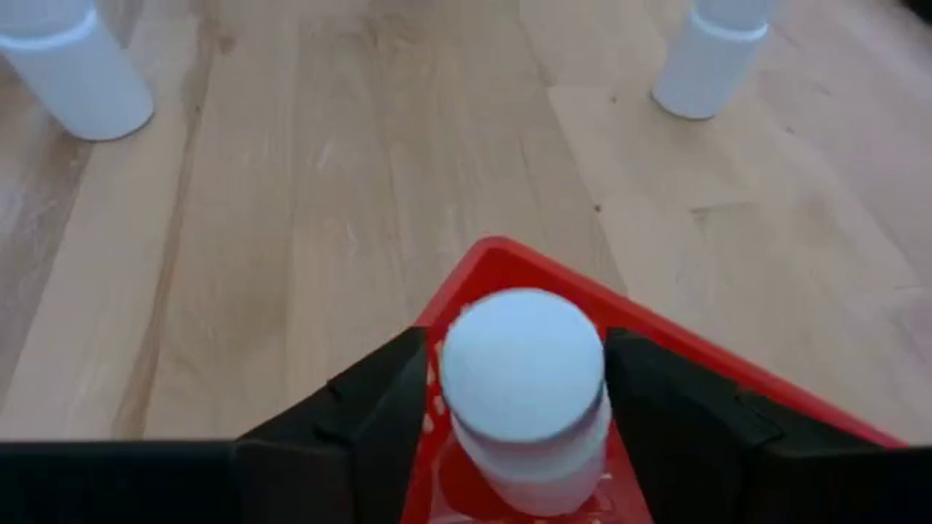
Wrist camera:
The white cap at (522,361) is how far from the camera in cm? Just the number.
10.2
So how far away from us is the red basket at (500,267) in this picture in cm? Just the number.
14.1
I'd like to know the width of the white cap at (522,361). I need it in cm. Just the number.
3.5
